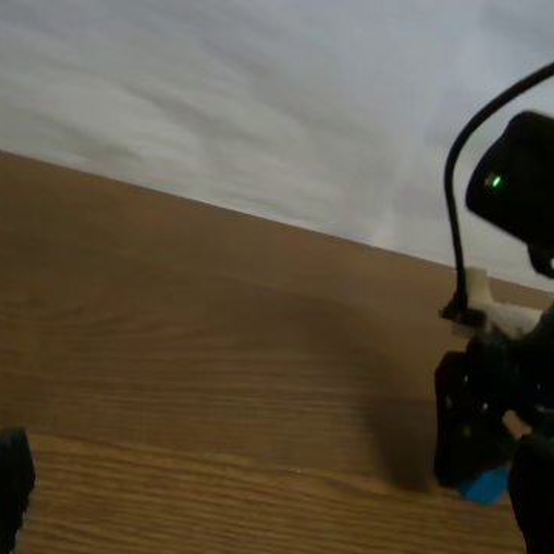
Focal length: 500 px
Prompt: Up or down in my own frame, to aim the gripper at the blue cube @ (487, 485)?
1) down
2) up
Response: 1

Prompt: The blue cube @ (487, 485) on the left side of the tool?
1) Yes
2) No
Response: 2

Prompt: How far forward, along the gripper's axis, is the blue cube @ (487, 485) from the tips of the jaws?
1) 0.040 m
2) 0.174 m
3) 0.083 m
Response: 2

